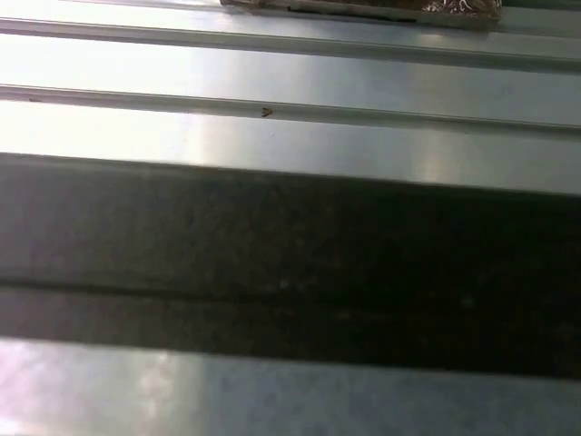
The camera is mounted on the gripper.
The surface at column 281, row 24 has a depth from the camera of 20.8 cm.
Seen from the camera, the surface at column 359, row 104 lies at a depth of 20.4 cm.
The depth at the surface at column 211, row 37 is 20.8 cm.
A straight line from the surface at column 281, row 24 to the surface at column 437, row 49 would be 9.1 cm long.
